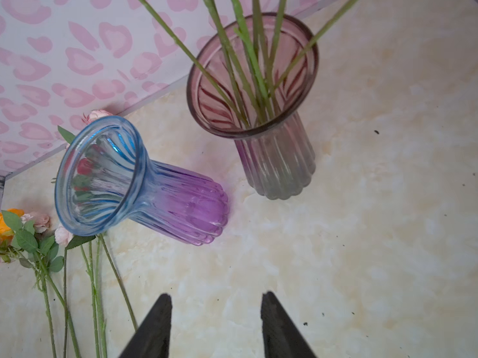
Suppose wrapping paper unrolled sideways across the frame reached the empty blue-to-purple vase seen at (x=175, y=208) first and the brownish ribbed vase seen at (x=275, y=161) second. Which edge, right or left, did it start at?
left
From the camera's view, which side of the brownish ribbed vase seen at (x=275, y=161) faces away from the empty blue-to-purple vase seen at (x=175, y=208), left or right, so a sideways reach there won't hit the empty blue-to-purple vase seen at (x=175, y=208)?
right
